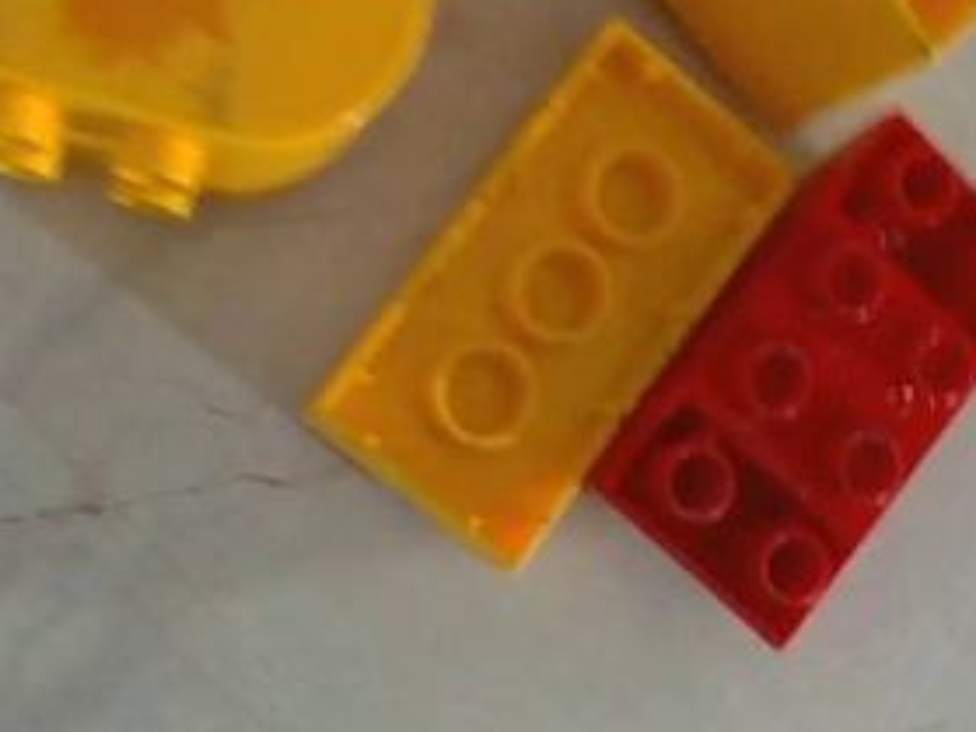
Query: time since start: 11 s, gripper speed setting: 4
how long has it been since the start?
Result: it's been 11 seconds since the start.
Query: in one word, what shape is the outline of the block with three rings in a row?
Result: rectangle
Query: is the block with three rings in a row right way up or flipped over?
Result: flipped over, underside showing
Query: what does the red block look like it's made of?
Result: shiny plastic
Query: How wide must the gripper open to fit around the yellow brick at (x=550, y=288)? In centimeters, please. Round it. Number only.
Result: 3
